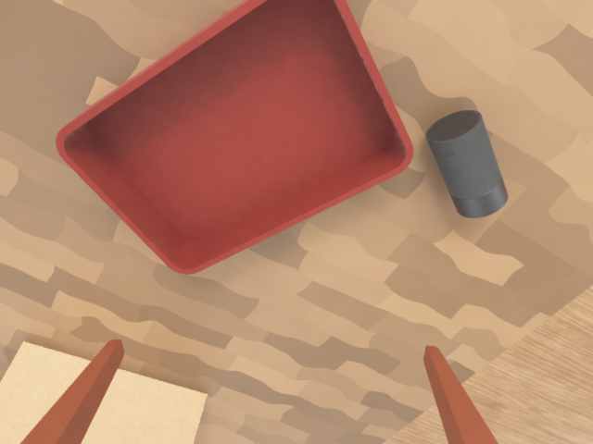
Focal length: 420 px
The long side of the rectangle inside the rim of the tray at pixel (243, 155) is 16.7 cm.
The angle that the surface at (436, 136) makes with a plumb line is 0 deg.
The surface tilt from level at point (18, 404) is 66 deg.
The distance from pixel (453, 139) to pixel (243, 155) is 12.9 cm.
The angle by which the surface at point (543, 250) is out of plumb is 90 deg.
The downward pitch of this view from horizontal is 57 deg.
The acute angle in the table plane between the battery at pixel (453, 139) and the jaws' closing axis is 60 deg.
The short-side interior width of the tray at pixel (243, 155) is 11.1 cm.
